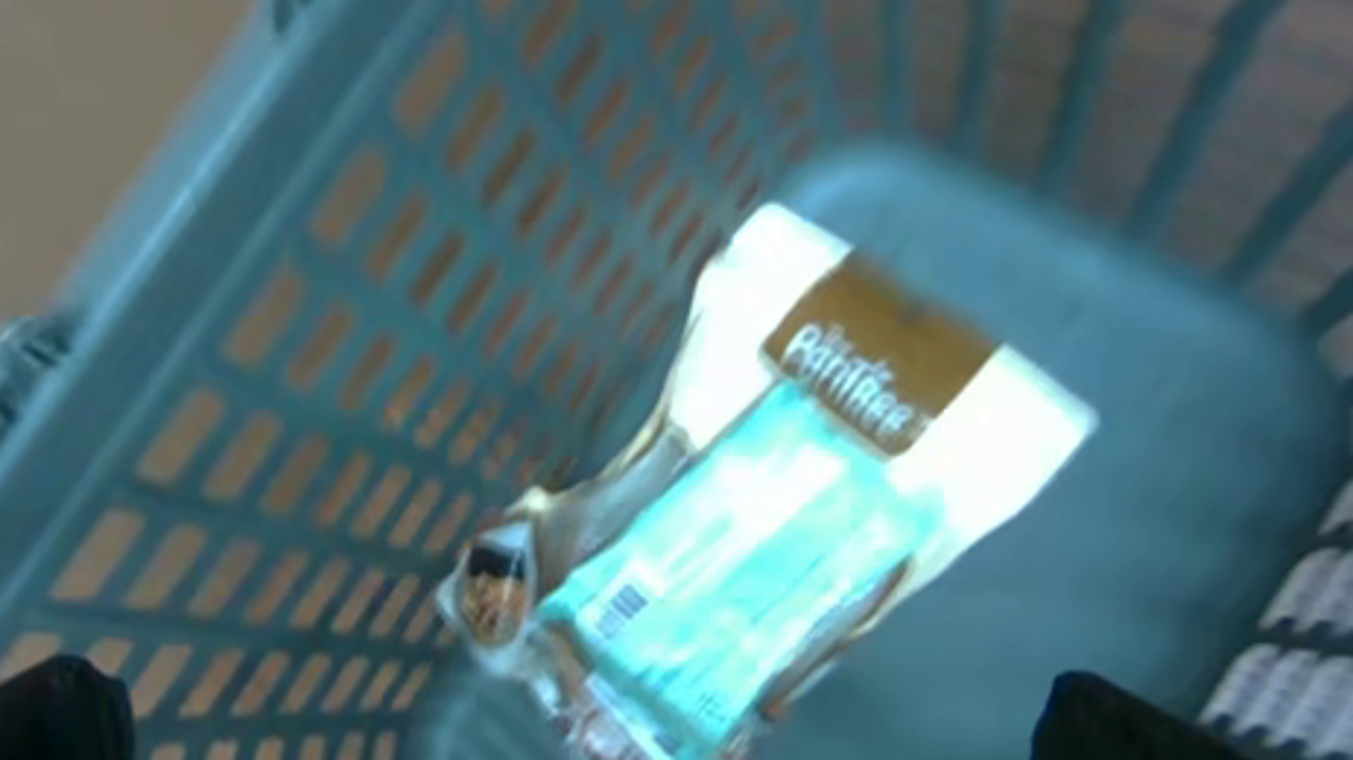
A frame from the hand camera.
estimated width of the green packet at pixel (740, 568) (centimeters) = 7.6
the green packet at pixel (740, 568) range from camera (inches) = 13.0
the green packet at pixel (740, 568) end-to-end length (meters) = 0.126
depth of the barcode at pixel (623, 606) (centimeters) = 33.7
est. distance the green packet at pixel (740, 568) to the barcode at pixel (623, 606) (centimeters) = 4.3
